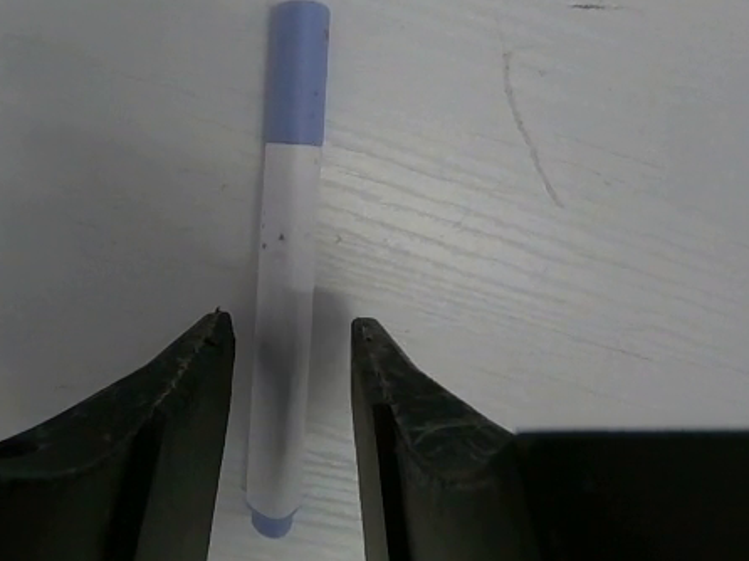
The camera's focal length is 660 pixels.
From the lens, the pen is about 15 centimetres away.
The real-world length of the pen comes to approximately 12 centimetres.
